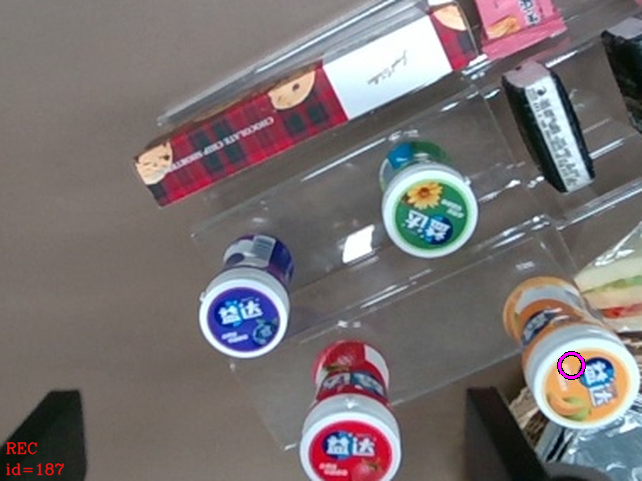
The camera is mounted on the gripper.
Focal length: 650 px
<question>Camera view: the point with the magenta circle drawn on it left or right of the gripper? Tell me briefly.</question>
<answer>Confirmed: right.</answer>
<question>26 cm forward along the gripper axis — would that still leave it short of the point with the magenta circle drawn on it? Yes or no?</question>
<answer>no</answer>
